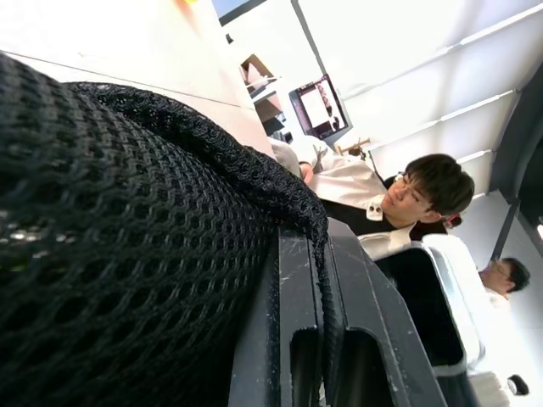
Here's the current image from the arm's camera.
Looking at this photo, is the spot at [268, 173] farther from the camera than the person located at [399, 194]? no
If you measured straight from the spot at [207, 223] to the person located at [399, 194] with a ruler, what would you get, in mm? About 1063 mm, straight-line.
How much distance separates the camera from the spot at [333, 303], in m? Looks like 0.062 m.
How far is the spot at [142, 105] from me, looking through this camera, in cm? Depth: 7.4 cm.
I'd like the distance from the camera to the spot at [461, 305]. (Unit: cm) I'd say 11.8 cm.
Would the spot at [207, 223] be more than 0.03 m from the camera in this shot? yes
